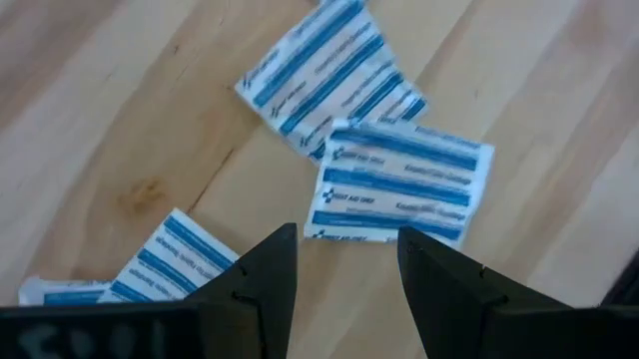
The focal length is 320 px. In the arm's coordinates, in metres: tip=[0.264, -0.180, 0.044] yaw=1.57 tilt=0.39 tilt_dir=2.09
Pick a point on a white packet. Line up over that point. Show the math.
White packet: pixel (402, 175)
Where the gripper would land: (322, 216)
Gap right in the picture ≈ 0.038 m
Gap up in the picture ≈ 0.016 m
Picture right, in the arm's axes = (cos(yaw), sin(yaw)) = (cos(1.57), sin(1.57)) = (0.001, 1.000)
Picture up, in the arm's axes = (-sin(yaw), cos(yaw)) = (-1.000, 0.001)
Move = gap right × picture right + gap up × picture up = 0.038 × (0.001, 1.000) + 0.016 × (-1.000, 0.001) = (-0.016, 0.038) m
New position = tip + move = (0.264, -0.180) + (-0.016, 0.038) = (0.248, -0.142) m
Distance to move = √((-0.016)² + 0.038²) = 0.041 m
Already lined up (within 0.02 m)? 0.041 ≥ 0.02, so no
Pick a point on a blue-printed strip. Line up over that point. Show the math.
Blue-printed strip: pixel (364, 179)
Where the gripper would land: (322, 216)
Gap right in the picture ≈ 0.019 m
Gap up in the picture ≈ 0.015 m
Picture right, in the arm's axes = (cos(yaw), sin(yaw)) = (cos(1.57), sin(1.57)) = (0.001, 1.000)
Picture up, in the arm's axes = (-sin(yaw), cos(yaw)) = (-1.000, 0.001)
Move = gap right × picture right + gap up × picture up = 0.019 × (0.001, 1.000) + 0.015 × (-1.000, 0.001) = (-0.015, 0.019) m
New position = tip + move = (0.264, -0.180) + (-0.015, 0.019) = (0.249, -0.161) m
Distance to move = √((-0.015)² + 0.019²) = 0.024 m
Already lined up (within 0.02 m)? 0.024 ≥ 0.02, so no
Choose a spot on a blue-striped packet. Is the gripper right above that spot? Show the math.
Blue-striped packet: pixel (326, 76)
Where the gripper would land: (322, 216)
Gap right in the picture ≈ 0.002 m
Gap up in the picture ≈ 0.058 m
Picture right, in the arm's axes = (cos(yaw), sin(yaw)) = (cos(1.57), sin(1.57)) = (0.001, 1.000)
Picture up, in the arm's axes = (-sin(yaw), cos(yaw)) = (-1.000, 0.001)
Move = gap right × picture right + gap up × picture up = 0.002 × (0.001, 1.000) + 0.058 × (-1.000, 0.001) = (-0.058, 0.002) m
New position = tip + move = (0.264, -0.180) + (-0.058, 0.002) = (0.206, -0.178) m
Distance to move = √((-0.058)² + 0.002²) = 0.058 m
Lined up (within 0.02 m)? 0.058 ≥ 0.02, so no
